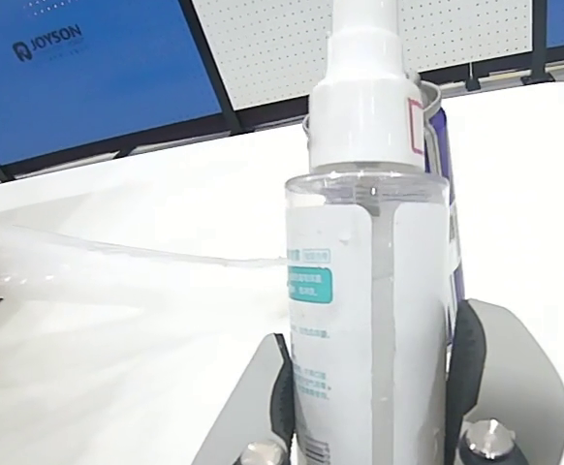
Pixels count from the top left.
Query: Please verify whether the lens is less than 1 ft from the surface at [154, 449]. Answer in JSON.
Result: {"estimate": true}
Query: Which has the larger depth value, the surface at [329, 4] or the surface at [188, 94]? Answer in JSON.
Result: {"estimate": "surface at [188, 94]"}
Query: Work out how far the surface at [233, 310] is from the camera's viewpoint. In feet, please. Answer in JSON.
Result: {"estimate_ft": 0.8}
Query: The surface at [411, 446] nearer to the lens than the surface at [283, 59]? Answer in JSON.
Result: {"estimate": true}
